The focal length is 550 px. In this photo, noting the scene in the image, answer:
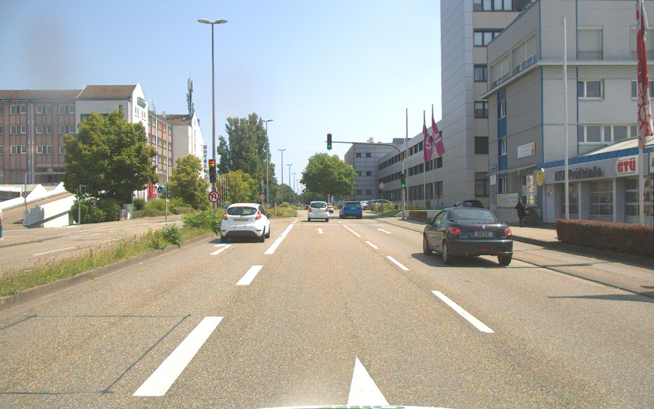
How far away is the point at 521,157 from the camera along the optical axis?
39472 millimetres

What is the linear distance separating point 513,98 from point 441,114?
20661mm

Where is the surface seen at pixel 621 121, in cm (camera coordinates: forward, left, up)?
(3629, -1905, 498)

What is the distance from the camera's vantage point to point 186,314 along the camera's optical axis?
296 inches

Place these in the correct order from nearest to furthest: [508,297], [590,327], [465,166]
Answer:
1. [590,327]
2. [508,297]
3. [465,166]

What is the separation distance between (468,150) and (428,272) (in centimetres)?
4242

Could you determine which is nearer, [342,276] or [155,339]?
[155,339]

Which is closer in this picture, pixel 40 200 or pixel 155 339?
pixel 155 339

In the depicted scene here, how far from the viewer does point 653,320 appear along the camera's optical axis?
7.22 metres

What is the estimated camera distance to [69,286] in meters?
9.80

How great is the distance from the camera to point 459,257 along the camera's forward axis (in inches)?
508

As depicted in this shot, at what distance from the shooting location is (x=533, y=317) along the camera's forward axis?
744 centimetres

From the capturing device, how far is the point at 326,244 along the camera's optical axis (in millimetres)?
19756

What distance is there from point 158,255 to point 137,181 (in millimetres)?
41497

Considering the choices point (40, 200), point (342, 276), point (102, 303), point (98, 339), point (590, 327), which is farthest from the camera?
point (40, 200)

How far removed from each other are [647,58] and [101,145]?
1939 inches

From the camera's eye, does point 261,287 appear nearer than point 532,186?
Yes

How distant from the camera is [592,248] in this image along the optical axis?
15.3 metres

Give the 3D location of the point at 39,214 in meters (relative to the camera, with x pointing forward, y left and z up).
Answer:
(55.57, 29.60, -1.32)

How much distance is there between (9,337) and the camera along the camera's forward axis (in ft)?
20.4

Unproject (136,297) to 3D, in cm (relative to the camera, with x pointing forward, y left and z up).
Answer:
(877, 313, -146)

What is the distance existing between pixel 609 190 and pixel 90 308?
1093 inches

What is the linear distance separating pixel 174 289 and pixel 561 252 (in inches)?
448
